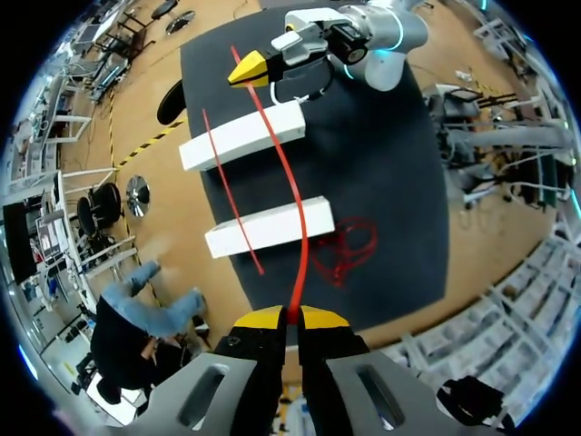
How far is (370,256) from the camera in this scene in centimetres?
51.3

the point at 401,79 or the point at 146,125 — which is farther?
the point at 146,125

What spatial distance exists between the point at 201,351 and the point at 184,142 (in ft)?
6.198

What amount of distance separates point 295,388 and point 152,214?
1946mm

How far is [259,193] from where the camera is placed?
1.590 feet

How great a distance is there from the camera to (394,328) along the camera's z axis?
1.430 meters

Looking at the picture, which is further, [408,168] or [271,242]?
[408,168]

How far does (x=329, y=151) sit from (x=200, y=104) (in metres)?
0.393

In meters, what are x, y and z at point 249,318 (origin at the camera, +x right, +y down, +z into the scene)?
(-0.022, 0.045, 0.084)

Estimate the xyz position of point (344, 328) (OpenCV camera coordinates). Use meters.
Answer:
(0.022, 0.046, 0.075)

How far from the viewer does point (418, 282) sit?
1.727ft

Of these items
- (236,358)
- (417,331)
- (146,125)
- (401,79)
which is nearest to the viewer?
(236,358)

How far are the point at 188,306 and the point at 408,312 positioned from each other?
1471mm

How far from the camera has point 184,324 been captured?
1.149 meters

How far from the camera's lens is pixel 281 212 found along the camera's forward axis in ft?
1.279

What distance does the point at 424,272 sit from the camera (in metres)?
0.516

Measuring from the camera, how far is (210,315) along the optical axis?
1.547m
